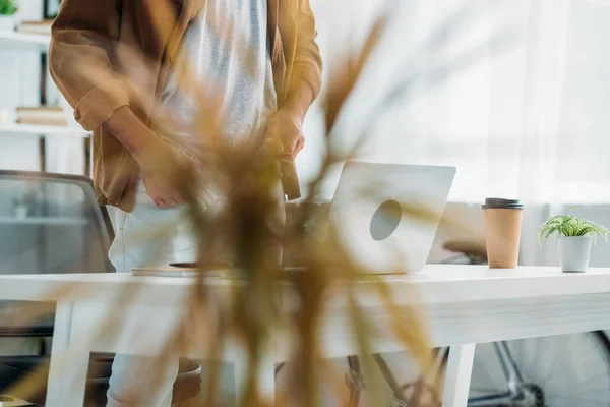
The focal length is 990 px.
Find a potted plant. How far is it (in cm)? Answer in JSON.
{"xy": [572, 239], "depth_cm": 204.0}
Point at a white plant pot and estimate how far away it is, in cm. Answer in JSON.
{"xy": [574, 252], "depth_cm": 202.9}
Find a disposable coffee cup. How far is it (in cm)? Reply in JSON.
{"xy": [502, 231], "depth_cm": 192.9}
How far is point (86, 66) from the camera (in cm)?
92.4
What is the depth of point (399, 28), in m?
0.89
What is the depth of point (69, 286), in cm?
90.6
